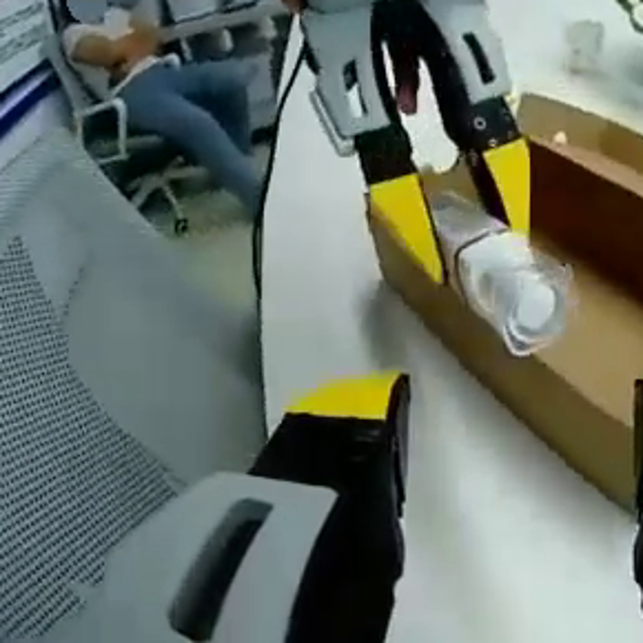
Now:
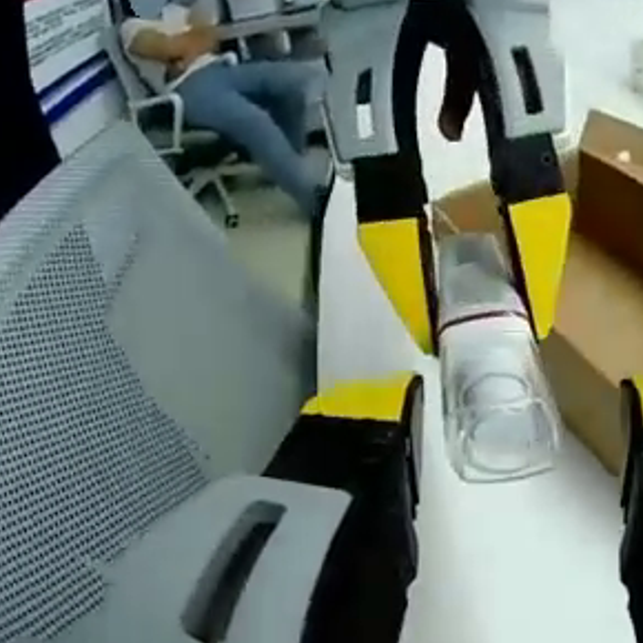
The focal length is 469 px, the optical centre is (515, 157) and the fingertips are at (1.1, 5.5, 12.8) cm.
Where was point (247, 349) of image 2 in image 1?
[197, 357]
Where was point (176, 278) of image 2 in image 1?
[120, 288]
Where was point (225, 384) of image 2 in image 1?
[178, 395]
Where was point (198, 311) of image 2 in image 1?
[145, 321]
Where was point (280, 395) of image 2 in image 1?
[236, 405]
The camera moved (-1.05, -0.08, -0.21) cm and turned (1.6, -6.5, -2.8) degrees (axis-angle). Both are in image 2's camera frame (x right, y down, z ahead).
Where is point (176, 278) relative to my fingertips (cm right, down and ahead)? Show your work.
Match in image 1: (120, 288)
Lens distortion: too large to triangulate
Estimated depth: about 23.8 cm
Right of the camera: about -21.9 cm
Down from the camera: about 7.8 cm
Offset = (right, down, depth) - fingertips = (-21.9, 7.8, 23.8) - (1.1, 5.5, 12.8) = (-23.0, 2.3, 11.0) cm
Between the fingers? no
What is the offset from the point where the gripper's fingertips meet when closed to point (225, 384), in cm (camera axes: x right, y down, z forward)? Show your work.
Match in image 1: (178, 395)
Lens distortion: too large to triangulate
Estimated depth: about 23.2 cm
Right of the camera: about -18.6 cm
Down from the camera: about 14.5 cm
Offset = (right, down, depth) - fingertips = (-18.6, 14.5, 23.2) - (1.1, 5.5, 12.8) = (-19.7, 9.0, 10.4) cm
Between the fingers? no
